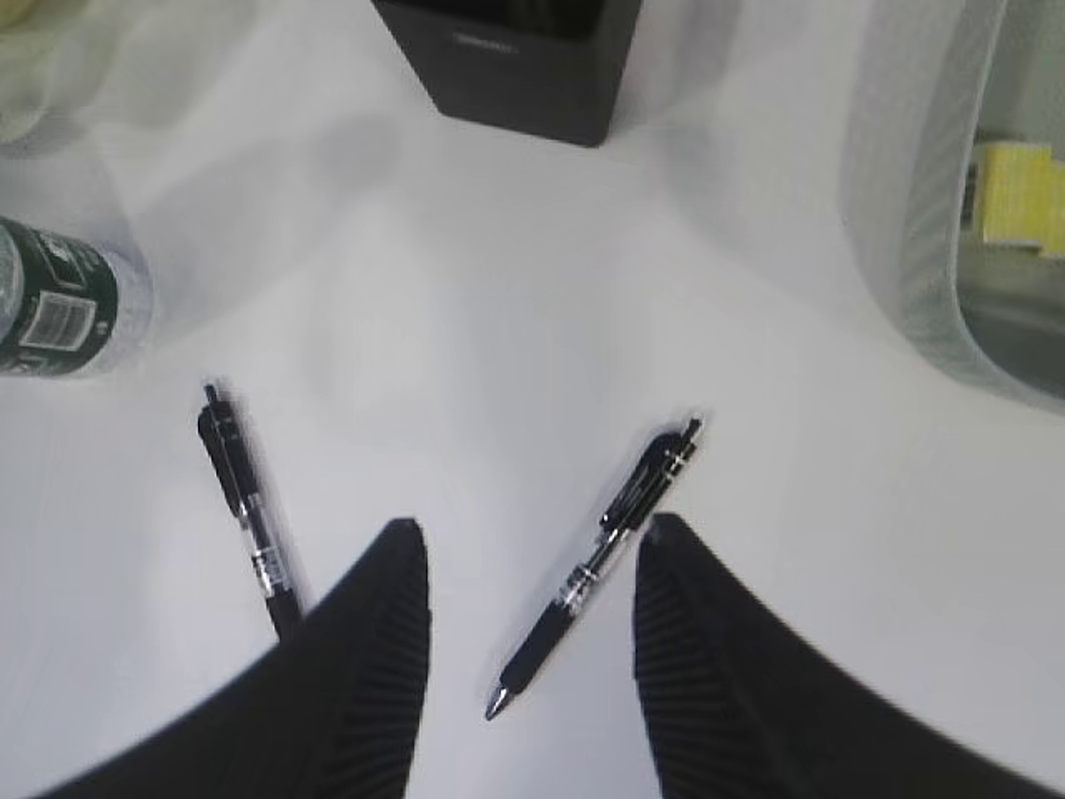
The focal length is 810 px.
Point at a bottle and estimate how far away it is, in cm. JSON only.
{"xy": [59, 300], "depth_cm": 30.4}
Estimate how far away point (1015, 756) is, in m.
0.308
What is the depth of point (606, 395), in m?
0.336
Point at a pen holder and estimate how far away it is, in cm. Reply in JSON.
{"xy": [518, 69], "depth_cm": 27.5}
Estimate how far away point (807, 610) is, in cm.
32.1
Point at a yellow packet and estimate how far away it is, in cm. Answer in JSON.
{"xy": [1015, 190], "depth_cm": 29.7}
